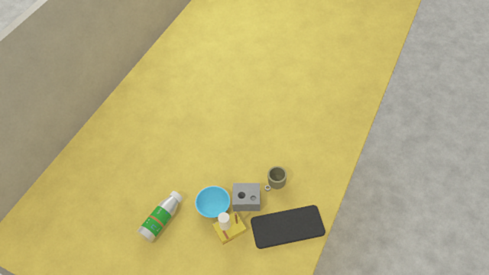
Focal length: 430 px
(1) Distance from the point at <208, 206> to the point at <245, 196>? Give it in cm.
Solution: 10 cm
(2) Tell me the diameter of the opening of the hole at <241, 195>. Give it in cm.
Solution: 2 cm
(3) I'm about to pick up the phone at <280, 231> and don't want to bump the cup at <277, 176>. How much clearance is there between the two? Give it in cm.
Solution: 6 cm
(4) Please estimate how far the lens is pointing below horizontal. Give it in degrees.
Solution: 55°
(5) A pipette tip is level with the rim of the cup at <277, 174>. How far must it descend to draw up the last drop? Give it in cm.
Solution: 3 cm
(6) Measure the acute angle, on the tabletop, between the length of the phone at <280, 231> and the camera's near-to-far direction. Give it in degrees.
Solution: 82°
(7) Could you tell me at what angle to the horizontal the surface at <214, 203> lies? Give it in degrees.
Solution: 0°
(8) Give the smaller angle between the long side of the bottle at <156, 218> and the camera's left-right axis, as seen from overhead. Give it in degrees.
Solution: 57°
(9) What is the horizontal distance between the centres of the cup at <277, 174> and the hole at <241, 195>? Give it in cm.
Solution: 10 cm
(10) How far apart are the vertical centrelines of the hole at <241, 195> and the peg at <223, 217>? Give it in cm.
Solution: 8 cm
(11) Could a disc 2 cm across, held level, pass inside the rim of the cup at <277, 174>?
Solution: Yes
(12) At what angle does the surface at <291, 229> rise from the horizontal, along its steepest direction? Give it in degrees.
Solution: 0°
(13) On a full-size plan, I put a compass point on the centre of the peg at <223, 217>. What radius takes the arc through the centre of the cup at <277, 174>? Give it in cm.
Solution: 17 cm
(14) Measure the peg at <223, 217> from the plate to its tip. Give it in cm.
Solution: 4 cm
